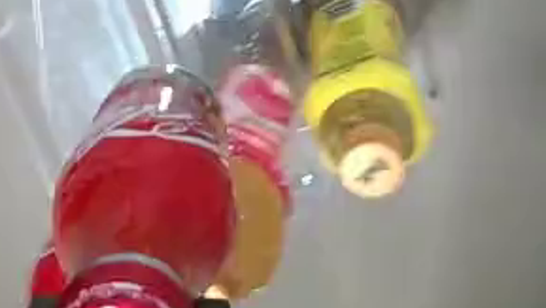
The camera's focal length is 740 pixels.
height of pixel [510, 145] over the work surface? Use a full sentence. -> Pixel [510, 145] is 0.000 meters above the work surface.
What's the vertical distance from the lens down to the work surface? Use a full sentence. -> The lens's height over the work surface is 0.537 meters.
